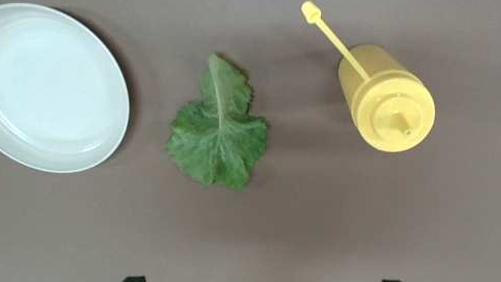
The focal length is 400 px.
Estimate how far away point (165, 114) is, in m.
0.487
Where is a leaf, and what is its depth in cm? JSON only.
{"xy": [216, 142], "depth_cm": 47.9}
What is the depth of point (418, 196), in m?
0.524
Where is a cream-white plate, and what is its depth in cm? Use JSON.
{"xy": [45, 96], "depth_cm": 47.4}
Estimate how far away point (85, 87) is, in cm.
47.0
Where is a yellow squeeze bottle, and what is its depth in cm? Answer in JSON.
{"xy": [390, 104], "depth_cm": 30.0}
